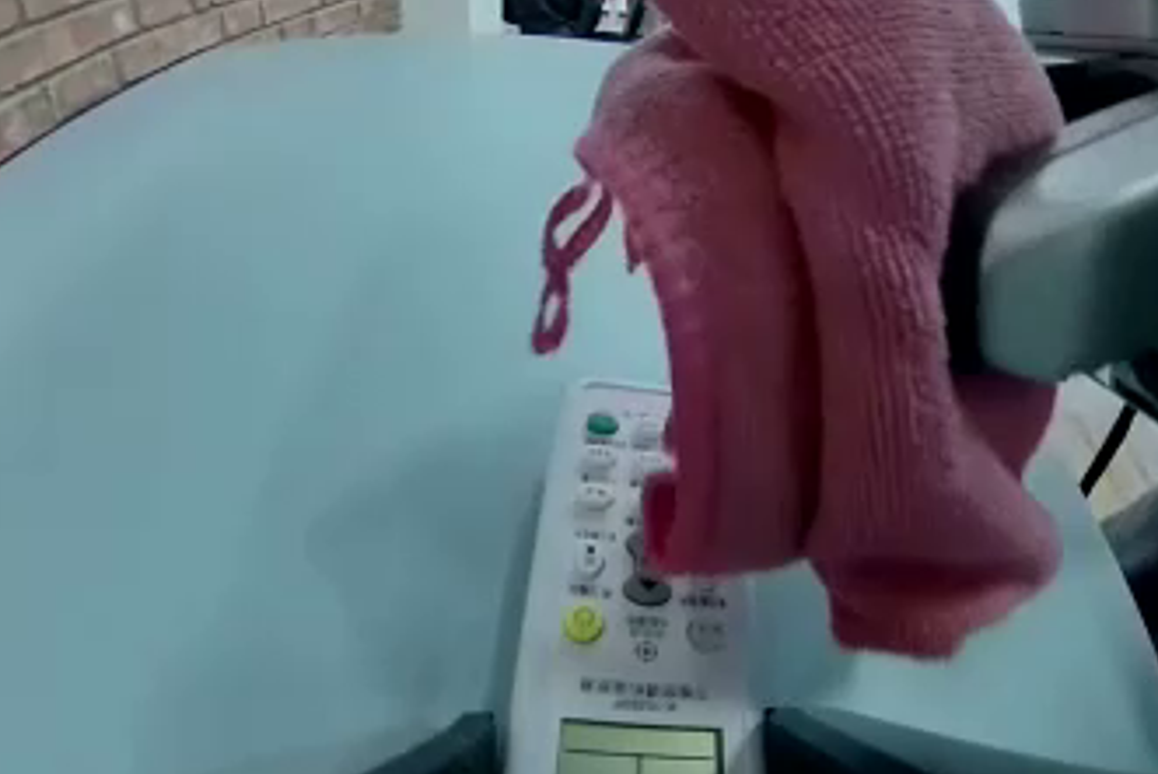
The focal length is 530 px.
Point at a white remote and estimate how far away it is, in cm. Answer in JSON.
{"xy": [620, 625], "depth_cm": 8.1}
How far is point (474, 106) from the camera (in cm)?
34.2
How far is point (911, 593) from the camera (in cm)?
9.7
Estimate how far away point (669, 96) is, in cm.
7.1
